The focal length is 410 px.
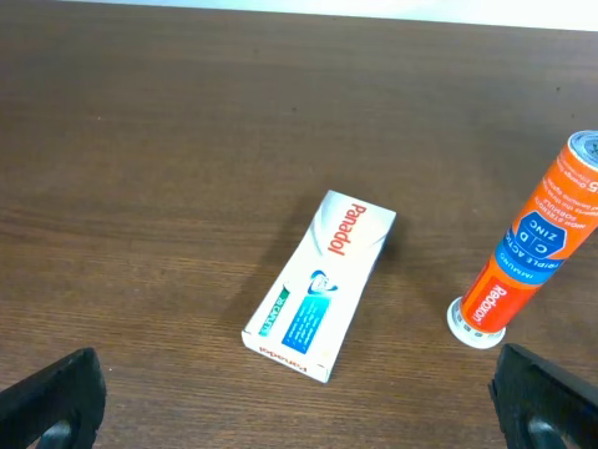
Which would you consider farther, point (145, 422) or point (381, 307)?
point (381, 307)

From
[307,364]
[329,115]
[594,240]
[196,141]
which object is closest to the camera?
[307,364]

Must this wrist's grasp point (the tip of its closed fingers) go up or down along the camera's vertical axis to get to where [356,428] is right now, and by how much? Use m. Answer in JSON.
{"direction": "down", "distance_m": 0.072}

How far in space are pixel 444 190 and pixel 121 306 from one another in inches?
10.09

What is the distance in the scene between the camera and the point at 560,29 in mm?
552

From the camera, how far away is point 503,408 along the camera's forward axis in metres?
0.09

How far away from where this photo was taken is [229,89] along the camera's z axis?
0.43 metres

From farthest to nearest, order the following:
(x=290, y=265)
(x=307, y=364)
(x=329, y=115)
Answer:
1. (x=329, y=115)
2. (x=290, y=265)
3. (x=307, y=364)

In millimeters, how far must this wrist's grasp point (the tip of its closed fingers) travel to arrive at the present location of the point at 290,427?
135

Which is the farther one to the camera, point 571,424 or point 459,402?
point 459,402

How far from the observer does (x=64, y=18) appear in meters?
0.53

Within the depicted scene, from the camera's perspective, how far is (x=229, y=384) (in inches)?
8.79

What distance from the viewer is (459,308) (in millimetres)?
246

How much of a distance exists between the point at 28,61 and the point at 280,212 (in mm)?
371

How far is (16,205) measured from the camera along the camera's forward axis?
0.31 m

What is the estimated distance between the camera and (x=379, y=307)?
25.8cm

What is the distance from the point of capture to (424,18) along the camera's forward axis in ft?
1.82

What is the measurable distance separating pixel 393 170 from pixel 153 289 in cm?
21.4

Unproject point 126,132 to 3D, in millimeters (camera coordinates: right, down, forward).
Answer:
(-159, -84, 373)

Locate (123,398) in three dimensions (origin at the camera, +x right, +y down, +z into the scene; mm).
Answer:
(-94, 94, 217)

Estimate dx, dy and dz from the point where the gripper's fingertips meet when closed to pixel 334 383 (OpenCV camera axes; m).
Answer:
(0.020, 0.055, 0.130)

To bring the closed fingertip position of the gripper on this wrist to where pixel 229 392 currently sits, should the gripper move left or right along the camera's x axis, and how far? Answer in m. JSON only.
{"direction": "left", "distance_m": 0.038}

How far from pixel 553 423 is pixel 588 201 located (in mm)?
108

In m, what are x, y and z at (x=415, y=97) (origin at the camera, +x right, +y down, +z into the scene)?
(0.123, -0.133, 0.425)

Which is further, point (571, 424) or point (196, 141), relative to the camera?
point (196, 141)

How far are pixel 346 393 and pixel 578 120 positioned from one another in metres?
0.37

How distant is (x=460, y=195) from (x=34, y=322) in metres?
0.32
